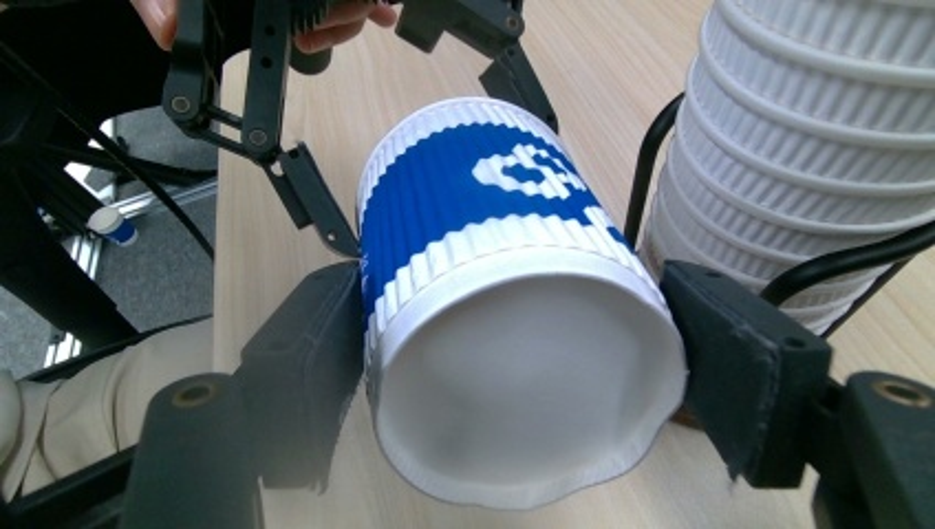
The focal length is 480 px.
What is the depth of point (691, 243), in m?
0.164
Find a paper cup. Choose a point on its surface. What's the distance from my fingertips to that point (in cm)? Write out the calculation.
Where the fingertips would meet: at (504, 292), depth ≈ 11.2 cm
Paper cup: at (528, 358), depth ≈ 7.7 cm
Forward = object depth - fingertip depth = 7.7 - 11.2 = -3.5 cm
Right of the fingertips ≈ 0.1 cm
Down from the fingertips ≈ 0.9 cm
Total distance = √(forward² + right² + down²) = √((-3.5)² + 0.1² + 0.9²) = 3.6 cm
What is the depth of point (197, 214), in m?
1.275
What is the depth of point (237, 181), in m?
0.377
